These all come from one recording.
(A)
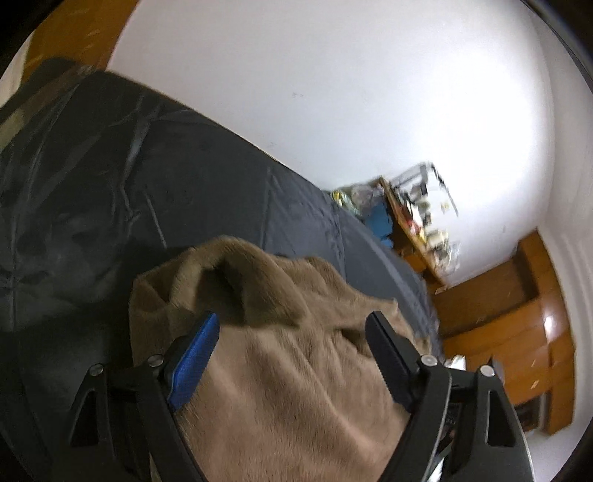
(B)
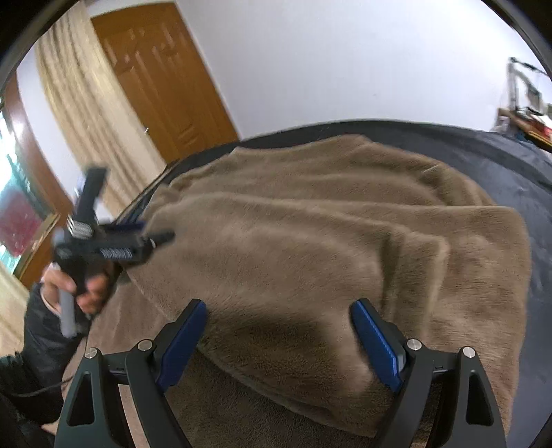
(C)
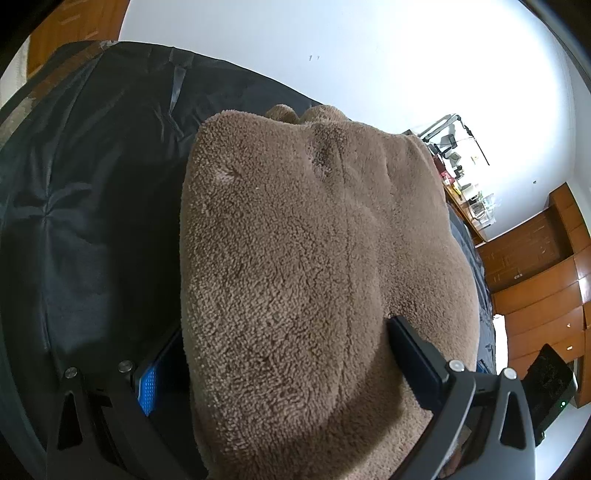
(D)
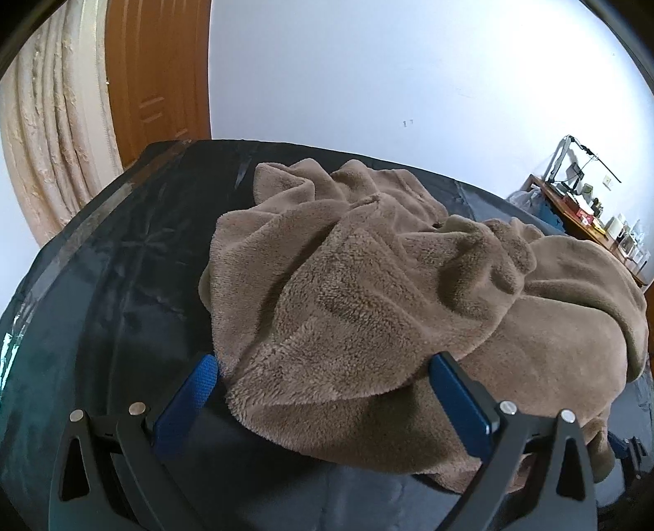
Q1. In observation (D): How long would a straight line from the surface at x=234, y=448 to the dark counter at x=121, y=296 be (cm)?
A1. 15.7

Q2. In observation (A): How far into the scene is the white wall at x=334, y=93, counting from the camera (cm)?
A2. 115.3

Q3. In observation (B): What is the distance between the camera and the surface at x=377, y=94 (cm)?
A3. 109.2

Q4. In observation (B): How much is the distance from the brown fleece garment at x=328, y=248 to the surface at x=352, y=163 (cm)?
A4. 13.1

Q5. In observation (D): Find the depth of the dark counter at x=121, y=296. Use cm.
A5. 16.3

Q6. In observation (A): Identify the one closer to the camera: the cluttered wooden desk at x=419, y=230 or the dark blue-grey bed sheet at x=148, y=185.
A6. dark blue-grey bed sheet

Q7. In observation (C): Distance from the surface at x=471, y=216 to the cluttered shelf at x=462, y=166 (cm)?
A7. 56.2

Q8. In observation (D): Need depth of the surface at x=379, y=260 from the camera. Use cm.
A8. 11.3

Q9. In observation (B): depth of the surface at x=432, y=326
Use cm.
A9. 8.6

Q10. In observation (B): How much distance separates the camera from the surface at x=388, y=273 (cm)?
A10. 11.0

